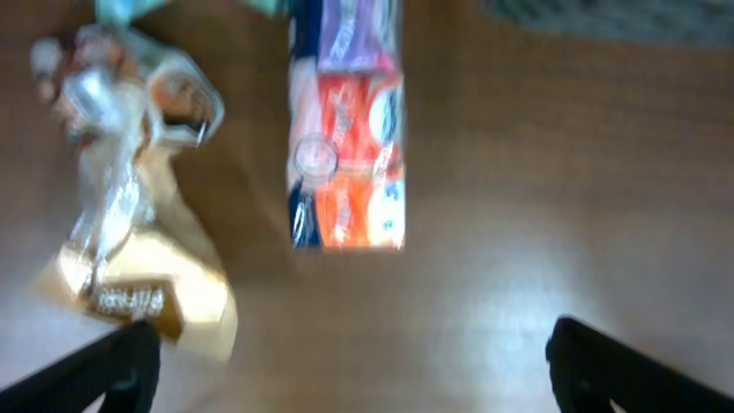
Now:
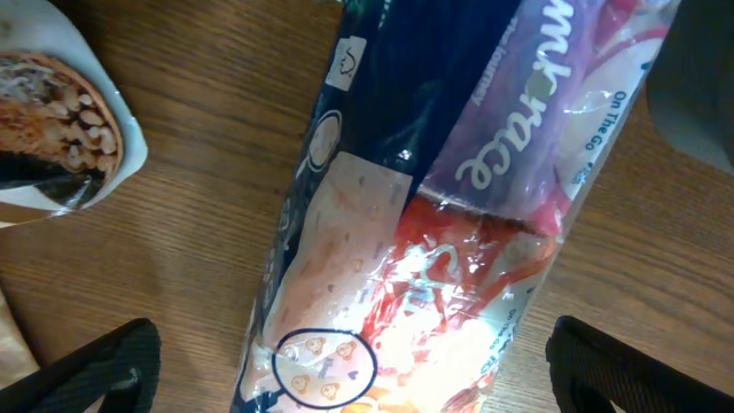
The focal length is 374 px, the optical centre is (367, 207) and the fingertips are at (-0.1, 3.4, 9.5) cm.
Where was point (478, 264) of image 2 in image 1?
[362, 93]
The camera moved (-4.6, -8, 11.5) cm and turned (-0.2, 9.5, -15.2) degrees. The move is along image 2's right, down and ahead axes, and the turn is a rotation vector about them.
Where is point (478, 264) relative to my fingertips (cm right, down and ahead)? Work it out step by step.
In image 1: (362, 93)
Lens distortion: small
With the camera's turn undone = (362, 93) rotated by (0.2, -9.5, 15.2) degrees = (331, 85)
Parallax in y = 85 - 264 = -179 px
Pixels from centre = 85 - 207 = -122 px
Depth = (focal length * move down - pixels from centre * move ahead) / parallax = (374 * (-8) - (-122) * 11.5) / (-179) = (-2992 - (-1403)) / (-179) = -1589 / (-179) = 8.9 cm
Right of the camera = (x - centre x) * depth / focal length = (478 - 367) * 8.9 / 374 = 2.6 cm
Down from the camera = (y - centre y) * depth / focal length = (264 - 207) * 8.9 / 374 = 1.4 cm
Offset = (right, down, depth) - fingertips = (2.6, 1.4, 8.9) - (-0.1, 3.4, 9.5) = (2.7, -2.0, -0.6) cm
Is that point where the fingertips would close? no
